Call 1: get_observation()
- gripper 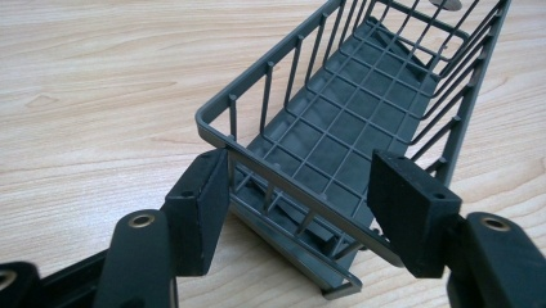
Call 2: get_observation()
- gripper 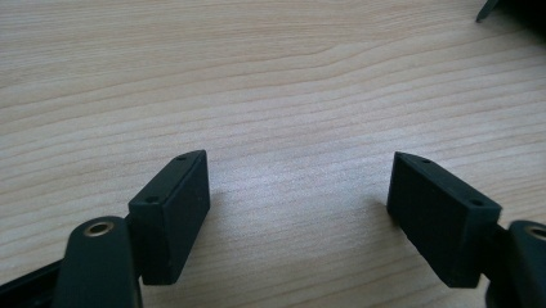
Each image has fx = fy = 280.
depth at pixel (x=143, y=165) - 5 in
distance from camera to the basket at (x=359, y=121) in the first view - 9 in
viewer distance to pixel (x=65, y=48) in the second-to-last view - 10 in
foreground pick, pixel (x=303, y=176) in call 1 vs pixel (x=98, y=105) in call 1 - Pixel (x=303, y=176) in call 1
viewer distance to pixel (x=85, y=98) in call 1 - 9 in
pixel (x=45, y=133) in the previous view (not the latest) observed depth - 8 in
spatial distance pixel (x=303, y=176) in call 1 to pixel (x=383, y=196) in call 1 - 4 in
